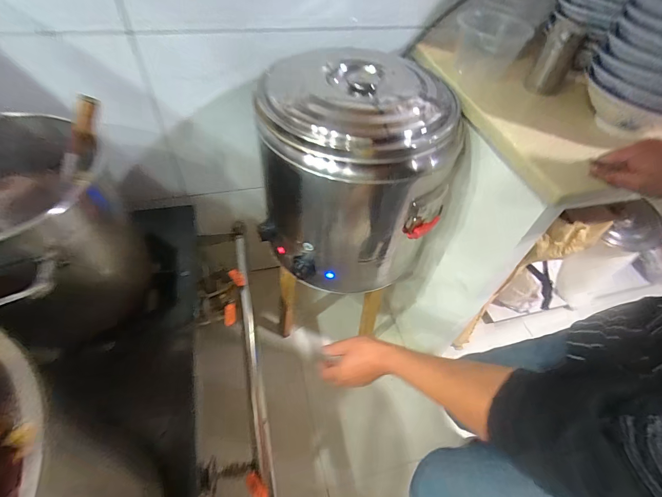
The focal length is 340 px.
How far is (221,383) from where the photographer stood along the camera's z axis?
985mm

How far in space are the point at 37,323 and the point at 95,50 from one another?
1.654 feet

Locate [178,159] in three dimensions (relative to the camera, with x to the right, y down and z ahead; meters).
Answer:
(-0.365, -0.213, 0.821)

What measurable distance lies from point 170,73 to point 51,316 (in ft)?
1.704

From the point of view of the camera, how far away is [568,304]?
119.6cm

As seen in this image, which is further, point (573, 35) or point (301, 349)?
point (301, 349)

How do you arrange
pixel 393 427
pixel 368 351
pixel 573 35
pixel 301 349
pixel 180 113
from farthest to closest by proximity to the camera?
1. pixel 301 349
2. pixel 393 427
3. pixel 180 113
4. pixel 573 35
5. pixel 368 351

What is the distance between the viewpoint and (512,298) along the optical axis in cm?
113.2

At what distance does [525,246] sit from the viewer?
1.906 feet

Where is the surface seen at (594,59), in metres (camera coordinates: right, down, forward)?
(0.423, -0.303, 0.551)

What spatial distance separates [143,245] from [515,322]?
116.8cm

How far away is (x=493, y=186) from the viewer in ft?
1.953

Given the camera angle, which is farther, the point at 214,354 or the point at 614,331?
the point at 214,354

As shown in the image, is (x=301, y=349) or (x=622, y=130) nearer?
(x=622, y=130)

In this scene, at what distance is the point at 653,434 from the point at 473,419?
0.179 metres

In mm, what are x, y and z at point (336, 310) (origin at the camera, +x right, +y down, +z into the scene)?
(19, 201, 1116)

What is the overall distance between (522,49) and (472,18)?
0.387 feet

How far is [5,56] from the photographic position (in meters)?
0.601

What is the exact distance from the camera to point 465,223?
0.687 metres

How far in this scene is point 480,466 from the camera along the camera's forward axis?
476 mm

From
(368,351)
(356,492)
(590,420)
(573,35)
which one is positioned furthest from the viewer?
(356,492)

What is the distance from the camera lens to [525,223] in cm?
56.9

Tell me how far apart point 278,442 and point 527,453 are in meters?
0.752
